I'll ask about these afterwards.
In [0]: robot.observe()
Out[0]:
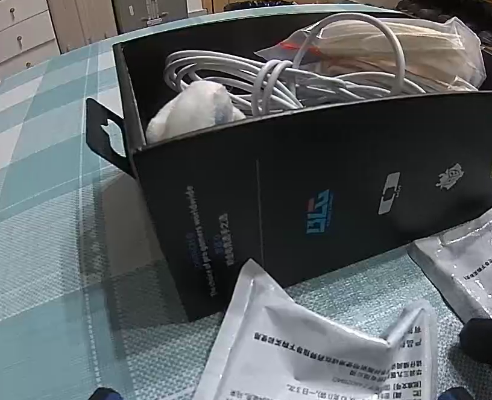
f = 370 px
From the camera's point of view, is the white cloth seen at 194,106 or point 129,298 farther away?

point 129,298

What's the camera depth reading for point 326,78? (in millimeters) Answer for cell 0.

~144 mm

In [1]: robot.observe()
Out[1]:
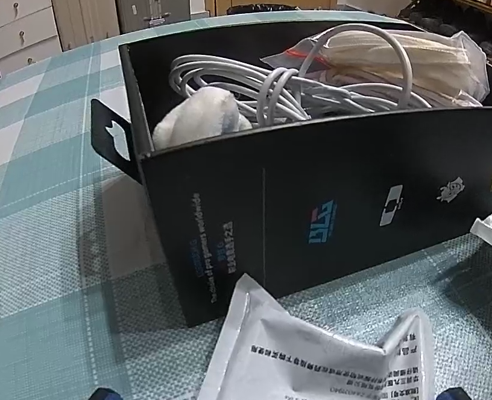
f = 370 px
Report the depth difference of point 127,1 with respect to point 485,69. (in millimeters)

~1405 mm

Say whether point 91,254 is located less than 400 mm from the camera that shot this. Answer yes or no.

yes

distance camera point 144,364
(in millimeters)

~119 mm

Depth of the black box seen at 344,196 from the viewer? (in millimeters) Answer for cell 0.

~118 mm

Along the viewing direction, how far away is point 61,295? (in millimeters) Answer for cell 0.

~145 mm

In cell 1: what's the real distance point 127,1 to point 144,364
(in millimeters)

~1849 mm

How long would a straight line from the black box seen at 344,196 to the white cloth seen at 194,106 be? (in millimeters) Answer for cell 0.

~55 mm

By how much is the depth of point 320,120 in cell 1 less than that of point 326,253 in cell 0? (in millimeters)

41 mm

